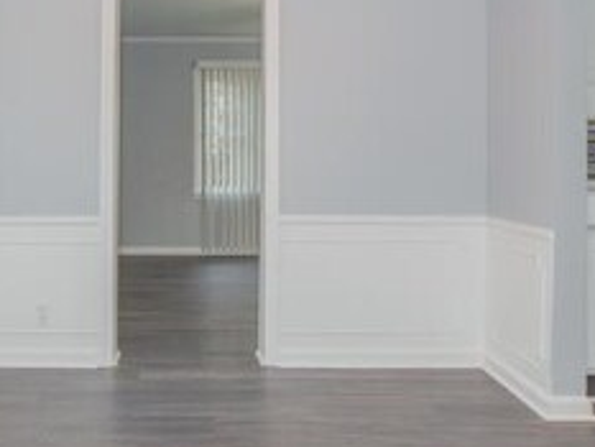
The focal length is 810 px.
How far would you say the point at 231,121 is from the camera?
9714mm

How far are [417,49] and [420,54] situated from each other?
0.10 feet

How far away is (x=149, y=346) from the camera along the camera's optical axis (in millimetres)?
4882

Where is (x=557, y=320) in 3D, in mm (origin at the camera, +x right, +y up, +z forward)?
(1102, -408, 3704)

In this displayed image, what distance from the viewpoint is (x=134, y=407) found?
3643 mm

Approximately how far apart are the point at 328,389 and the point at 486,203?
1.35 meters

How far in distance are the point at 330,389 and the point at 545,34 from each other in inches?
75.4

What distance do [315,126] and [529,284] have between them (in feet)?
4.38

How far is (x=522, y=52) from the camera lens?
13.0 ft

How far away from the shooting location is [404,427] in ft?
11.5

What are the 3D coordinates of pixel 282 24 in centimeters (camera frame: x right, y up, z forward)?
(-9, 108, 431)

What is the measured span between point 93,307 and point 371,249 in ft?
5.02

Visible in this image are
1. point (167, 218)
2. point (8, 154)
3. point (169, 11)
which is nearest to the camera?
point (8, 154)

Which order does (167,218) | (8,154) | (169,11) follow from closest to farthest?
(8,154) < (169,11) < (167,218)

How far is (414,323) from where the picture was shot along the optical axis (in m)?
4.51

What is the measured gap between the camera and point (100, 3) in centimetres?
418

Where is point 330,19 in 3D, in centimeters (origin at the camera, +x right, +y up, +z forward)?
(17, 110, 435)

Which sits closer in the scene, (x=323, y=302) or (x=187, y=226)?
(x=323, y=302)

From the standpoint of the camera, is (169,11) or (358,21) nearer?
(358,21)

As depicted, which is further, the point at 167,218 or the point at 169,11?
the point at 167,218

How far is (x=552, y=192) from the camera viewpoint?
12.1ft

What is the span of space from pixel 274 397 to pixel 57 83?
197 centimetres

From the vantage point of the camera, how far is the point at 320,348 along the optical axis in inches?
175
